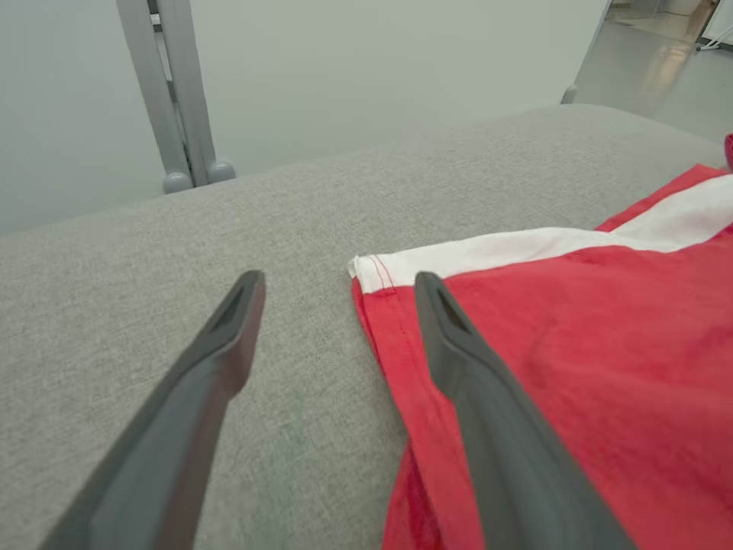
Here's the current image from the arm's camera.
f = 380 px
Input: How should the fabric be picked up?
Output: Pinch an edge gently and lift slowly.
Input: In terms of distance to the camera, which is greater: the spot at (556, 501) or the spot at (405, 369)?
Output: spot at (405, 369)
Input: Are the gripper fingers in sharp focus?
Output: No, they look blurry compared with the cloth.
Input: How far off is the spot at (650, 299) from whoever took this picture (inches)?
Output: 7.4
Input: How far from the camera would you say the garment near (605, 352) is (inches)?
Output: 6.6
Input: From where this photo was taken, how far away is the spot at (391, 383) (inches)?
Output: 6.1
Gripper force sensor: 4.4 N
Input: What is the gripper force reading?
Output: 4.4 N
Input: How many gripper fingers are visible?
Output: There are two gripper fingers visible.
